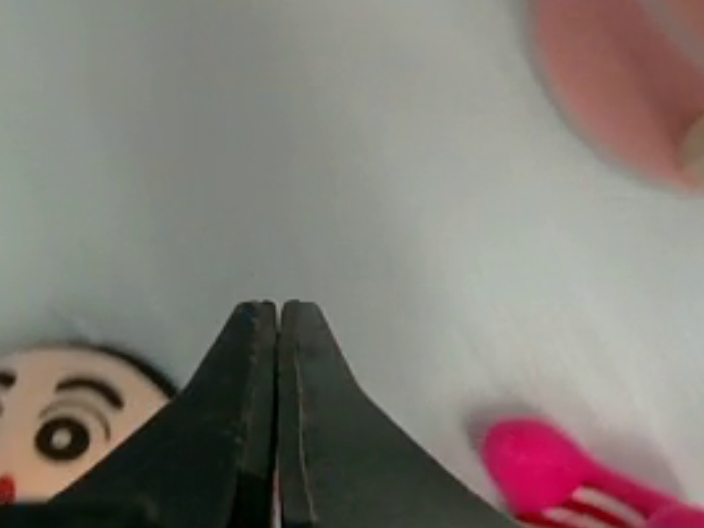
The image puts the surface at (534, 56) at a depth of 493 mm.
The depth at the surface at (248, 90) is 502 mm.
The depth of the surface at (550, 503) is 443 mm.
The camera sees the surface at (411, 350) at a depth of 493 mm.
